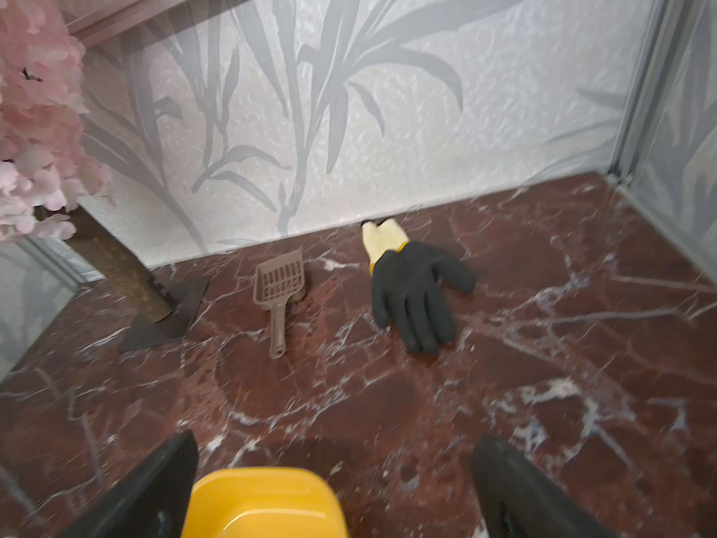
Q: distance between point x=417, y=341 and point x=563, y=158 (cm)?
About 41.1 cm.

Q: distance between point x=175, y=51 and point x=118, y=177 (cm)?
About 27.8 cm.

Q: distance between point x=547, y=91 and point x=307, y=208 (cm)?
About 42.8 cm.

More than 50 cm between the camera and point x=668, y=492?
No.

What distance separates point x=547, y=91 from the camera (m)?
Its depth is about 0.491 m.

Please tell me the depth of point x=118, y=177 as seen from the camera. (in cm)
Depth: 58.0 cm.

